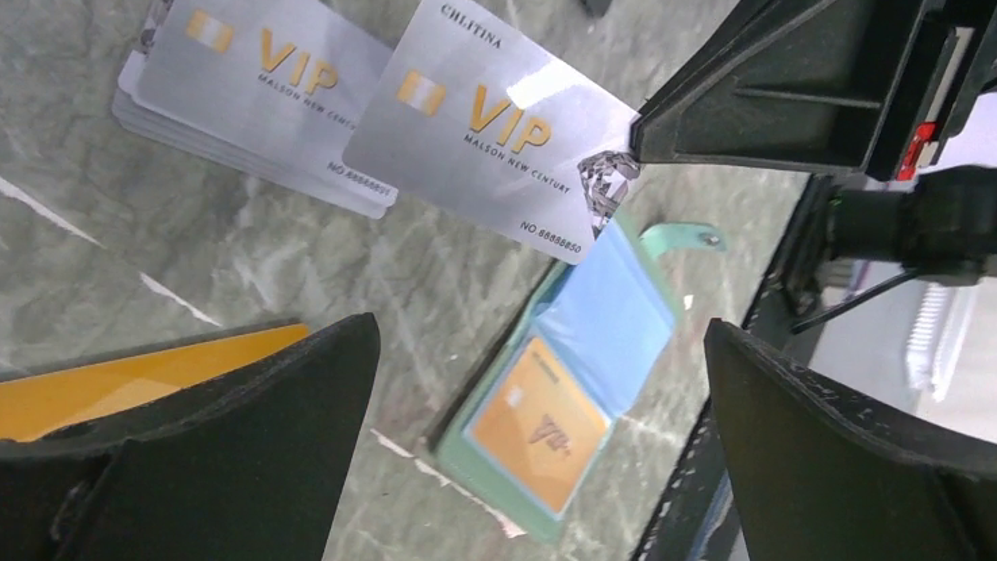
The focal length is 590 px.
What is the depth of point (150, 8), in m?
0.162
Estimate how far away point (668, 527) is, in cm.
39.3
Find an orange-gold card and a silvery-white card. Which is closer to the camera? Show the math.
Orange-gold card: pixel (538, 427), depth ≈ 28.3 cm
Silvery-white card: pixel (491, 133), depth ≈ 16.2 cm
Depths: 16.2 < 28.3
Closer to the camera: silvery-white card
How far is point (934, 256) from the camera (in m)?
0.441
